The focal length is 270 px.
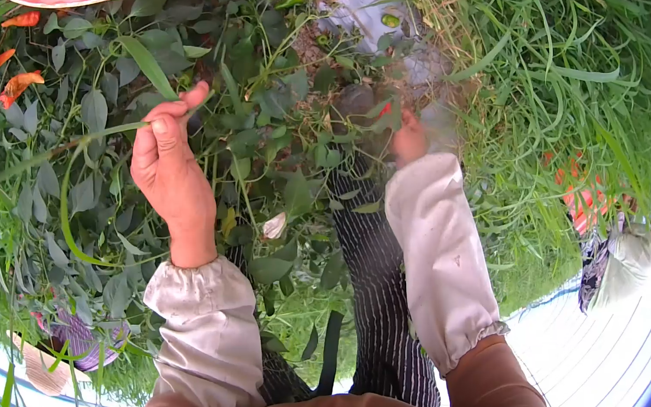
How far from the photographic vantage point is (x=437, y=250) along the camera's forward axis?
313mm

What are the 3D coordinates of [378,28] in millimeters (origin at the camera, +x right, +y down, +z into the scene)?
(109, -332, 424)

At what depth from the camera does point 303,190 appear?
366 mm

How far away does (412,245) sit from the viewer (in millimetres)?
338

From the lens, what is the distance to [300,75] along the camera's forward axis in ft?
1.016

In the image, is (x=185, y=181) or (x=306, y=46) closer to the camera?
(x=185, y=181)

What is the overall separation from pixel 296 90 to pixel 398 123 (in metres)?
0.183

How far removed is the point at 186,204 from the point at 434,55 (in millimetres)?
543

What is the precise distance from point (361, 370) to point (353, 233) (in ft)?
0.860

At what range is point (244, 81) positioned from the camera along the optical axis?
0.329m

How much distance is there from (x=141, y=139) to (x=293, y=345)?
1.158 m

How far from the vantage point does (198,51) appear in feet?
0.754

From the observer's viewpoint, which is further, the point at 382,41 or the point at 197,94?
the point at 382,41

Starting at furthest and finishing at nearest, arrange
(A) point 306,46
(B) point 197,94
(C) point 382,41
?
(A) point 306,46 → (C) point 382,41 → (B) point 197,94

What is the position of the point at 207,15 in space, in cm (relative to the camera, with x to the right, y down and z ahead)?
(-16.5, -26.9, 28.3)

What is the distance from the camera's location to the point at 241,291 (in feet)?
0.905

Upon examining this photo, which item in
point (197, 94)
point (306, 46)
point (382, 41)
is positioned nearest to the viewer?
point (197, 94)

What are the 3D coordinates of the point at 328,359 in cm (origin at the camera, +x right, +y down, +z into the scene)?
(1.0, 26.0, 39.0)

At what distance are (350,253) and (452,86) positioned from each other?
454 mm

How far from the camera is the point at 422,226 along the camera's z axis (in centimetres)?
33.6

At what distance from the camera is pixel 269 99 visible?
30.5 centimetres

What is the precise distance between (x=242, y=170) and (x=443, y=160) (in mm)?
315
